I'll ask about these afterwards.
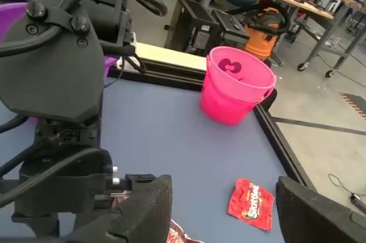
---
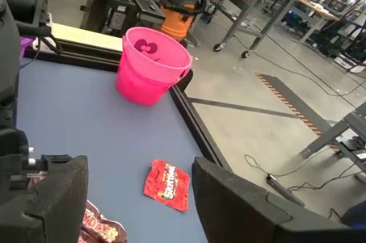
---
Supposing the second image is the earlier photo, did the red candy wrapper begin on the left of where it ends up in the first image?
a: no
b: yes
b
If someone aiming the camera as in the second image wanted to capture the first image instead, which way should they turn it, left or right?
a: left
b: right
a
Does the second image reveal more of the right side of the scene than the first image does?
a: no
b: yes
b
